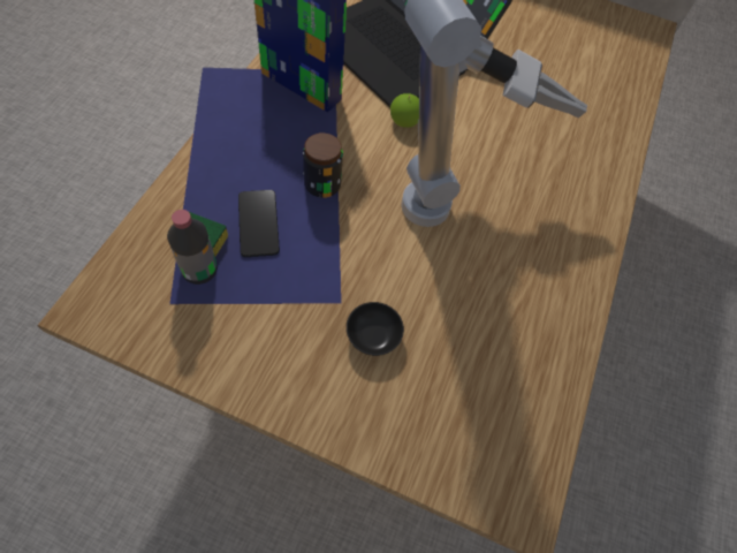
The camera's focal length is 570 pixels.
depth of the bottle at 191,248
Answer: Roughly 973 mm from the viewpoint.
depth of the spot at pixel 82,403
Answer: Roughly 1583 mm from the viewpoint.
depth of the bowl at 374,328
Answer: Roughly 1057 mm from the viewpoint.
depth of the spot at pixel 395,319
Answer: Roughly 1051 mm from the viewpoint.
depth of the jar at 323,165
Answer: Roughly 1110 mm from the viewpoint.
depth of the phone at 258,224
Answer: Roughly 1145 mm from the viewpoint.
